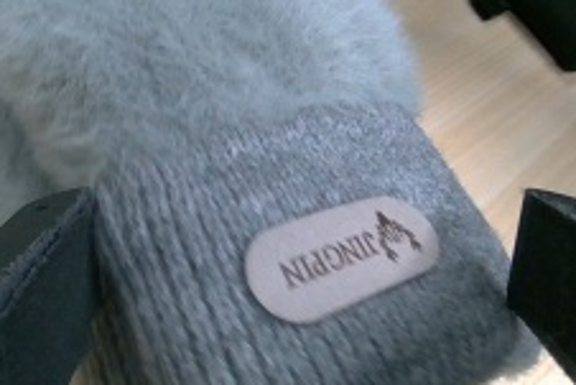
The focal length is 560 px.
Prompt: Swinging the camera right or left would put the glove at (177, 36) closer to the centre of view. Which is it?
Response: left

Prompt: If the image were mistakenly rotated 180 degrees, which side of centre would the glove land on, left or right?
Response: right

